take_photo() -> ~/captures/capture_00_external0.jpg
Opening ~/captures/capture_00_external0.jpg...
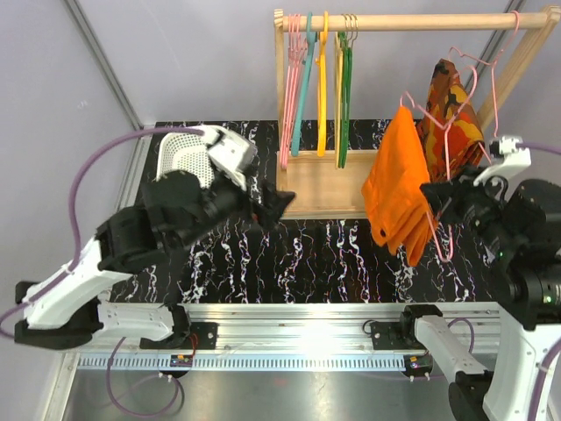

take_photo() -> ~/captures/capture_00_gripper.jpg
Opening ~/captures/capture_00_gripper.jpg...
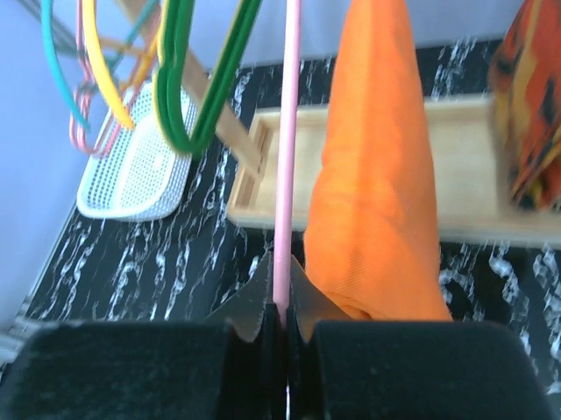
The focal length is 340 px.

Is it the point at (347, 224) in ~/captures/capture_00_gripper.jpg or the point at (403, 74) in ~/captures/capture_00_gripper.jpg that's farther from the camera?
The point at (403, 74) in ~/captures/capture_00_gripper.jpg.

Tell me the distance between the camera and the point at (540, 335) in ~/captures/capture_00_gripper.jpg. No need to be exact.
448 mm.

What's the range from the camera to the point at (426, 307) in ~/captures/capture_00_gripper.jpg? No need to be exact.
178 mm.

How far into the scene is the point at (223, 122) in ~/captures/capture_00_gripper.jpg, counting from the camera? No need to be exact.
550 mm.

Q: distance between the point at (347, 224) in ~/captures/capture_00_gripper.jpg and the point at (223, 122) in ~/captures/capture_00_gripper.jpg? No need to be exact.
425 mm.

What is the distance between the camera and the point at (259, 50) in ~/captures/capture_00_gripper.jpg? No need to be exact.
817 mm.

